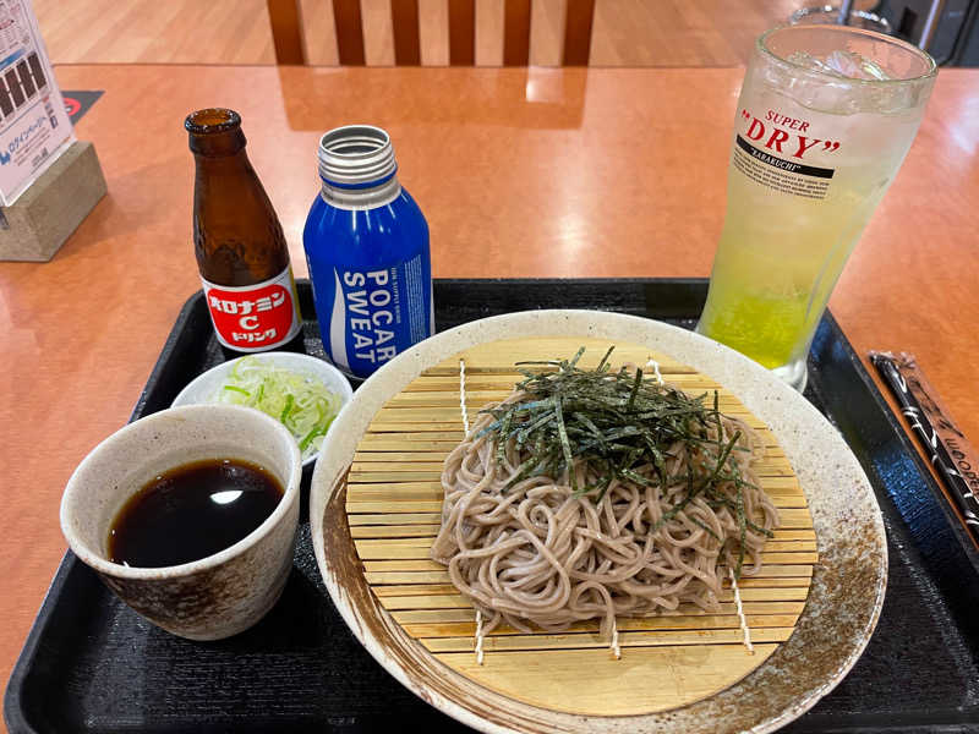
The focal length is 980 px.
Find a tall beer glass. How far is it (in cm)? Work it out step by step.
Pixel: (808, 180)
Endpoints: (747, 354), (859, 31)
Size in pixels = √((859 − 747)² + (354 − 31)²) = 342 px
True size ≈ 16.4 cm
Depth = focal length × true size ÷ size in pixels = 980 × 16.4 ÷ 342 = 47.0 cm
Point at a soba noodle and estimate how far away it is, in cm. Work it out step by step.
Pixel: (600, 537)
Endpoints: (433, 544), (776, 520)
Size in pixels = √((776 − 433)² + (544 − 520)²) = 344 px
True size ≈ 14.3 cm
Depth = focal length × true size ÷ size in pixels = 980 × 14.3 ÷ 344 = 40.7 cm
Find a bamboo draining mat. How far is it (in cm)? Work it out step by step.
Pixel: (570, 653)
Endpoints: (354, 463), (772, 650)
Size in pixels = √((772 − 354)² + (650 − 463)²) = 458 px
True size ≈ 18.7 cm
Depth = focal length × true size ÷ size in pixels = 980 × 18.7 ÷ 458 = 40.0 cm
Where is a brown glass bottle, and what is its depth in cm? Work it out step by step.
Pixel: (240, 241)
Endpoints: (208, 109), (264, 349)
Size in pixels = √((264 − 208)² + (349 − 109)²) = 246 px
True size ≈ 12.4 cm
Depth = focal length × true size ÷ size in pixels = 980 × 12.4 ÷ 246 = 49.4 cm
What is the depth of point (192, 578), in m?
0.35
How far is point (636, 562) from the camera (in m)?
0.40
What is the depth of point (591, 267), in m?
0.63
